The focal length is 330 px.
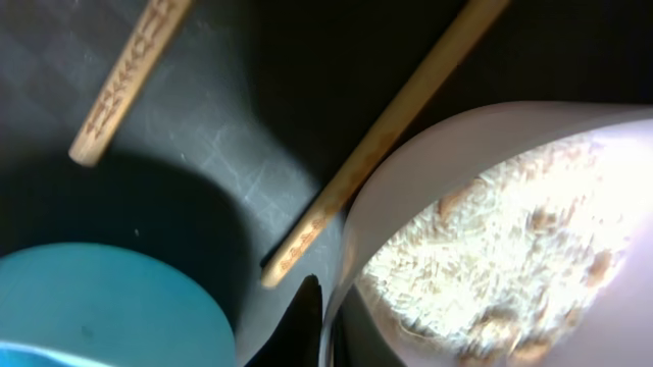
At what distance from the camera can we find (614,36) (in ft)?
0.296

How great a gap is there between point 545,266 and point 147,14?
15.0cm

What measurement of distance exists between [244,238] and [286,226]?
16 mm

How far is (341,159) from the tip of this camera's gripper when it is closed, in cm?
4.4

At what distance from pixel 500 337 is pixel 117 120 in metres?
0.155

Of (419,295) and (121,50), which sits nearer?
(121,50)

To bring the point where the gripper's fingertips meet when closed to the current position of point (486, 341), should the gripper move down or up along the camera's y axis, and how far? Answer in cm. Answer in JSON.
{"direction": "down", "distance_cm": 2.8}

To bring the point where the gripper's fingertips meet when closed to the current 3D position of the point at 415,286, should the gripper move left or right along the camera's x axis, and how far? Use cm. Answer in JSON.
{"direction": "right", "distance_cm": 3.4}

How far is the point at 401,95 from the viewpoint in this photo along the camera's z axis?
95 millimetres

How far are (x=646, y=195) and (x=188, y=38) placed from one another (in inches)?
5.96

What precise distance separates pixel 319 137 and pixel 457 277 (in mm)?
72

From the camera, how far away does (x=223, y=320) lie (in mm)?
133

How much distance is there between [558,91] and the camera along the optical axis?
0.097m

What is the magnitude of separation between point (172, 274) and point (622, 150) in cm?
15.6

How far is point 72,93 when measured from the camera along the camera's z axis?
0.305ft

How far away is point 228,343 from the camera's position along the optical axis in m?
0.129

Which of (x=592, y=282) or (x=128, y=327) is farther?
(x=592, y=282)

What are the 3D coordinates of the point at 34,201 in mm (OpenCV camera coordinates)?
(-97, 7, 110)

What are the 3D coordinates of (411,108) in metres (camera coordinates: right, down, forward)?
(0.026, -0.021, 0.096)

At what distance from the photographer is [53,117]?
9.6 centimetres

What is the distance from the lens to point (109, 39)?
0.087 metres

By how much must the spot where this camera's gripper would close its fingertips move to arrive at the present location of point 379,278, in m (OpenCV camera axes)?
(0.020, 0.000, 0.023)

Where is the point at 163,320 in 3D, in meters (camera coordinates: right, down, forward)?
(-0.050, 0.043, 0.102)

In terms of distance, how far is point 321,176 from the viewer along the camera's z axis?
0.108 meters
